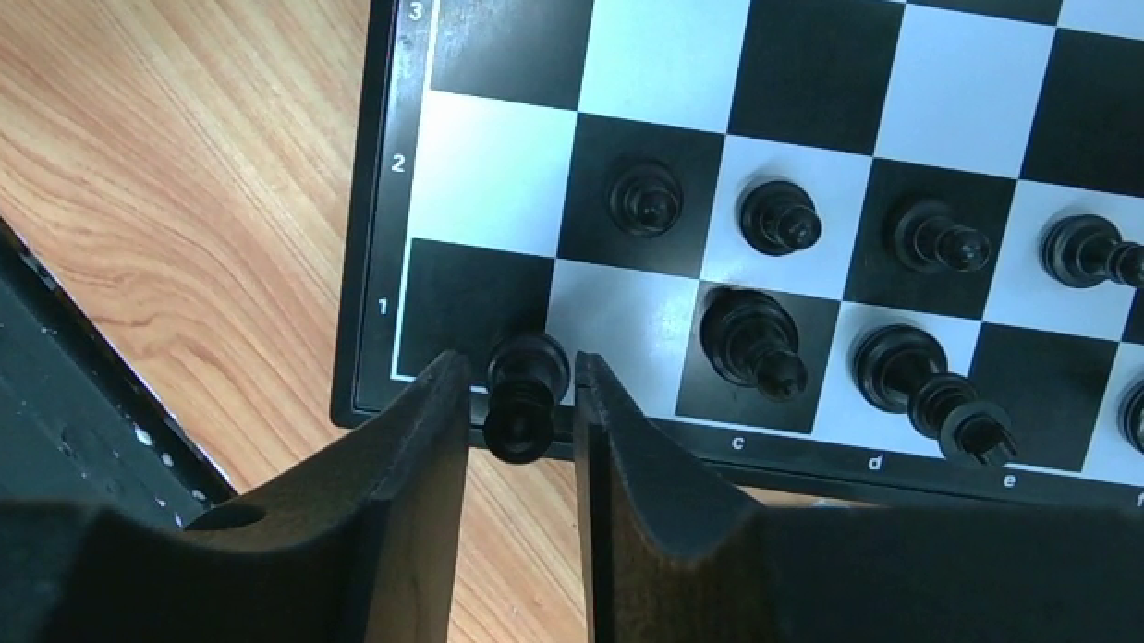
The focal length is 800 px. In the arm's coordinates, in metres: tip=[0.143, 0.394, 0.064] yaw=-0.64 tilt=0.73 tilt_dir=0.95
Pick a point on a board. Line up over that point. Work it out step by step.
Board: at (998, 19)
Spot straight below the gripper: (525, 350)
Error right in the picture: about 0.096 m
Error up in the picture: about 0.069 m
Picture right, in the arm's axes = (cos(yaw), sin(yaw)) = (cos(-0.64), sin(-0.64)) = (0.802, -0.597)
Picture up, in the arm's axes = (-sin(yaw), cos(yaw)) = (0.597, 0.802)
Move = error right * picture right + error up * picture up = 0.096 * (0.802, -0.597) + 0.069 * (0.597, 0.802) = (0.118, -0.002) m
New position = tip + move = (0.143, 0.394) + (0.118, -0.002) = (0.261, 0.392) m
Distance to move = sqrt(0.118^2 + (-0.002)^2) = 0.118 m
Already lined up (within 0.02 m)? 0.118 >= 0.02, so no
